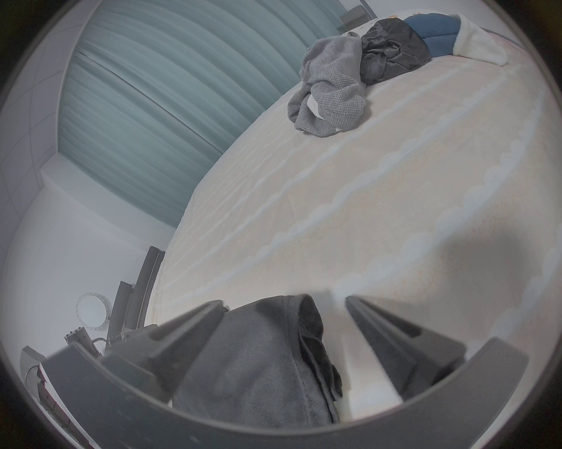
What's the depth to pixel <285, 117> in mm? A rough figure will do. 414 millimetres
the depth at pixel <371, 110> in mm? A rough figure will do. 164 millimetres
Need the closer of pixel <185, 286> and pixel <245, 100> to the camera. Pixel <185, 286>
